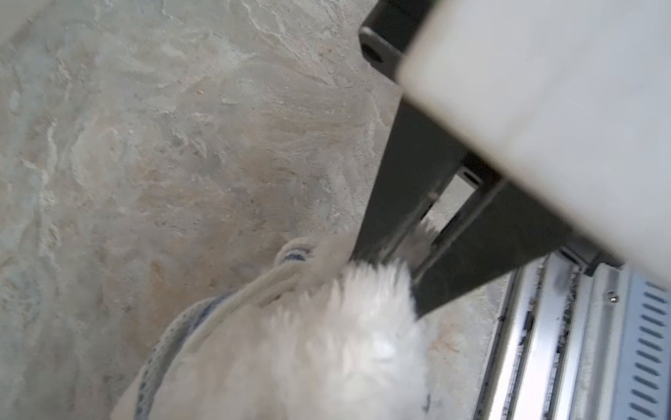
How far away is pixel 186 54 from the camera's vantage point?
0.545m

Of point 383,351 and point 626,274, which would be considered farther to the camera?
point 626,274

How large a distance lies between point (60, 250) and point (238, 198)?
7.47 inches

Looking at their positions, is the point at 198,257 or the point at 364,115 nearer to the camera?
the point at 198,257

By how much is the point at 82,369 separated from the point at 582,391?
44.1 cm

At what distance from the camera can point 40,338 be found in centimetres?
37.2

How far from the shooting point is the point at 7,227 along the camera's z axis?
424 mm

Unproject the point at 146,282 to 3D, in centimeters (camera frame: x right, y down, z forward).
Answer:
(-19.0, 6.8, 39.9)

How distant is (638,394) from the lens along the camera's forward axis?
366 mm

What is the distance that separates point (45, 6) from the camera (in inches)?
23.12

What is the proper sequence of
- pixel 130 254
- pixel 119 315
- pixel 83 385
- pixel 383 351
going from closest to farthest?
pixel 383 351, pixel 83 385, pixel 119 315, pixel 130 254

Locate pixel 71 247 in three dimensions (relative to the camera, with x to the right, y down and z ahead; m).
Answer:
(-0.279, 0.037, 0.414)

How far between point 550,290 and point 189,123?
0.428 meters

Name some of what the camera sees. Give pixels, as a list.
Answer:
- navy-and-white striped knit shirt (173, 339)

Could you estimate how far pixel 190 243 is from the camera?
0.420 m

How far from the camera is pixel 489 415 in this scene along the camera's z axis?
35.7cm

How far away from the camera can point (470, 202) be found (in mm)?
108

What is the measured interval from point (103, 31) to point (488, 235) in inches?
25.16
